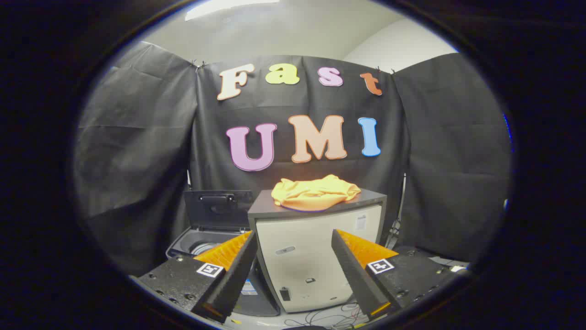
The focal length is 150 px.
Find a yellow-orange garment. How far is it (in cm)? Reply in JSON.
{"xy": [310, 196], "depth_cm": 34.3}
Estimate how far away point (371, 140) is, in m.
0.835
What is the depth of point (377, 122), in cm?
83.5
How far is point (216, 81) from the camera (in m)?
0.705
